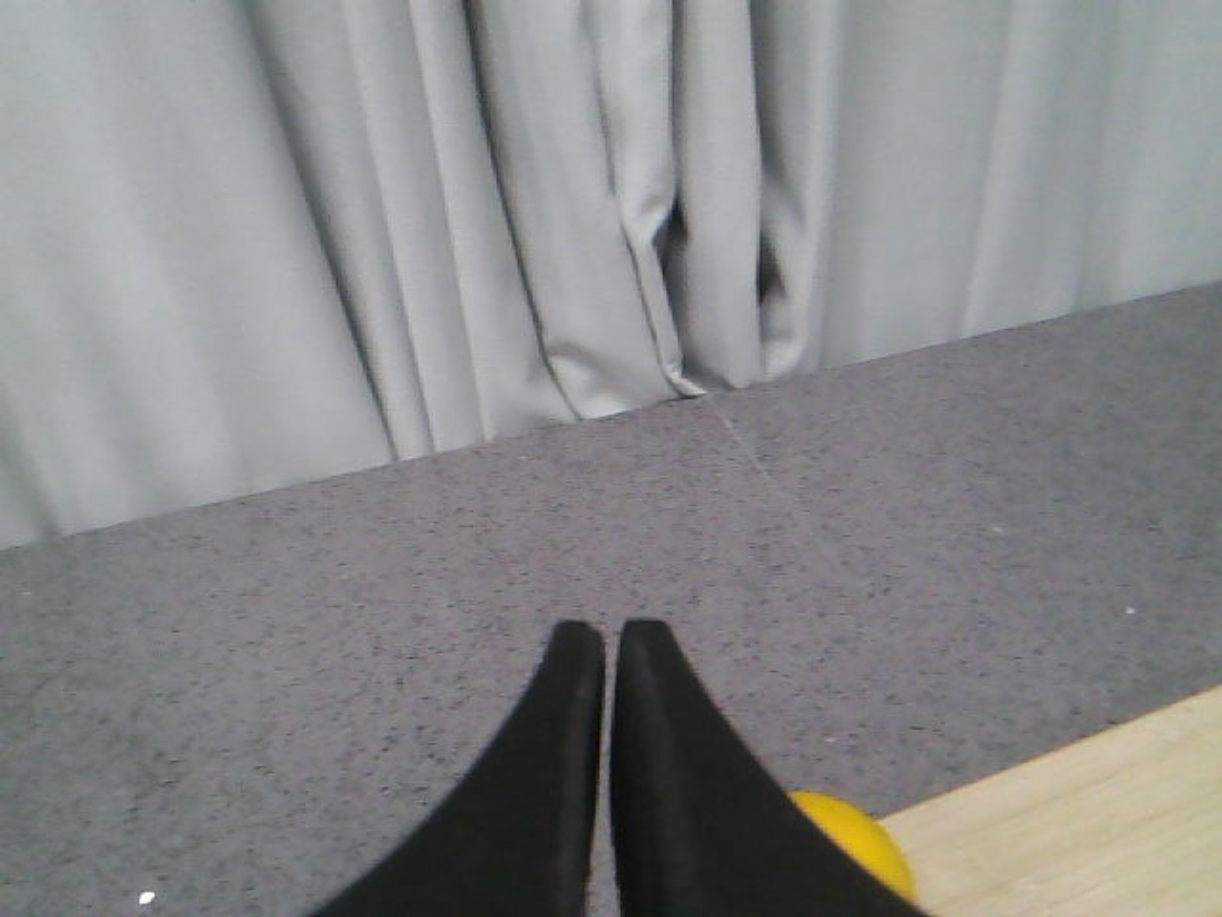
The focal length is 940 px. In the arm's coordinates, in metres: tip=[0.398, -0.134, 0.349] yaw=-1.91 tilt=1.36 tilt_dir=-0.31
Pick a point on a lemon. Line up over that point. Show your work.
Lemon: pixel (860, 835)
Spot straight below the gripper: below the picture
Offset right in the picture ≈ 0.061 m
Offset up in the picture ≈ 0.088 m
Picture right, in the arm's axes = (cos(yaw), sin(yaw)) = (cos(-1.91), sin(-1.91)) = (-0.333, -0.943)
Picture up, in the arm's axes = (-sin(yaw), cos(yaw)) = (0.943, -0.333)
Move = offset right * picture right + offset up * picture up = 0.061 * (-0.333, -0.943) + 0.088 * (0.943, -0.333) = (0.063, -0.087) m
New position = tip + move = (0.398, -0.134) + (0.063, -0.087) = (0.461, -0.221) m
Length of the move = sqrt(0.063^2 + (-0.087)^2) = 0.107 m
Lined up before the move (within 0.02 m)? 0.107 >= 0.02, so no
